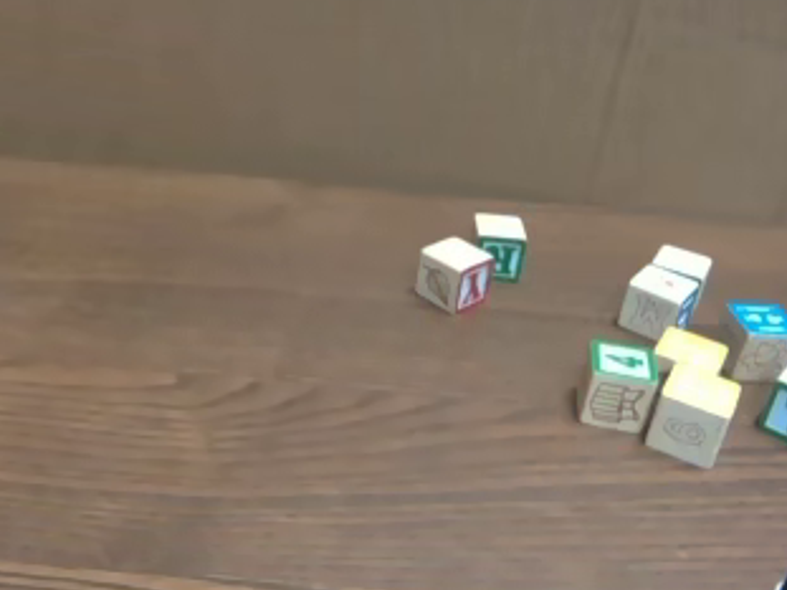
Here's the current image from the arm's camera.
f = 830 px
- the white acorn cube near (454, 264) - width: 42mm.
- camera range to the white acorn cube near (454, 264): 460mm.
